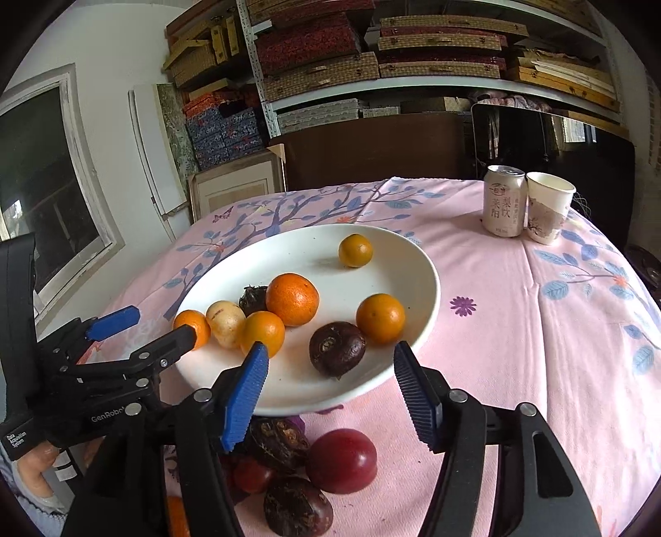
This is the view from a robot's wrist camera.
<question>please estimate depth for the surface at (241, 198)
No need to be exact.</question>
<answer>121 cm</answer>
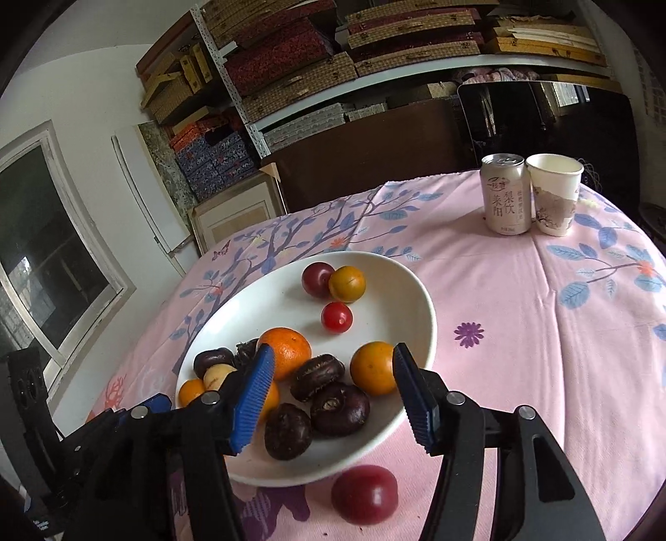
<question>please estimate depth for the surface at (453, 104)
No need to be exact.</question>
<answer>73 cm</answer>
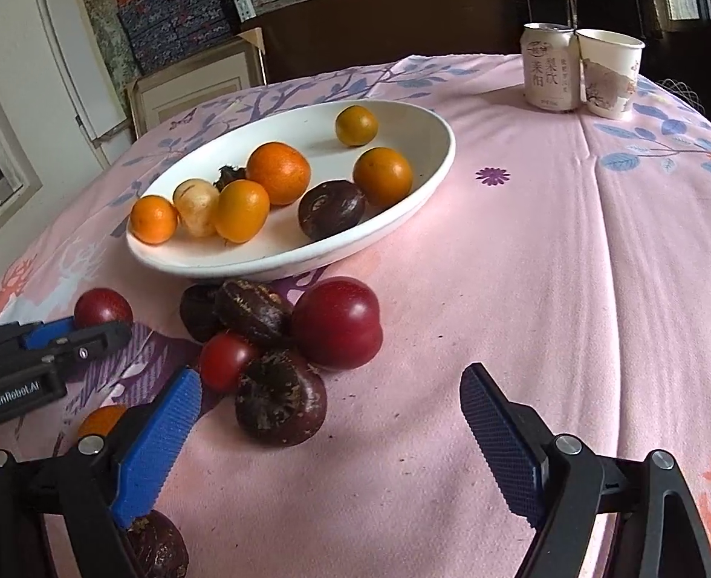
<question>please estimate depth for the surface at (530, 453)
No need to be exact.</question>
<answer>7 cm</answer>
